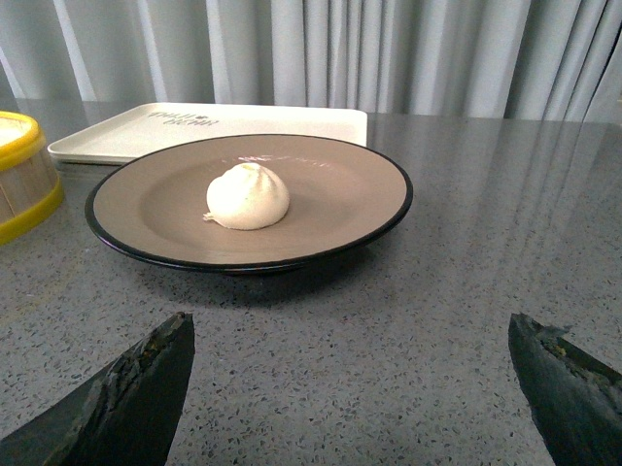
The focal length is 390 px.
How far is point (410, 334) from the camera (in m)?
0.213
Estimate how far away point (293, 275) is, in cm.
25.9
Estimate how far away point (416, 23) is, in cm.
62.5
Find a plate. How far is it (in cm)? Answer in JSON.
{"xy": [320, 183], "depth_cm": 32.9}
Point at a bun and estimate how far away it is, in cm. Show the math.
Pixel: (249, 196)
Edges: (207, 192), (288, 200)
Apparent size = √((288 - 207)² + (200 - 192)²) = 81 px
Physical size ≈ 5.8 cm
Distance = focal length × physical size / apparent size = 390 × 5.8 / 81 = 27.9 cm
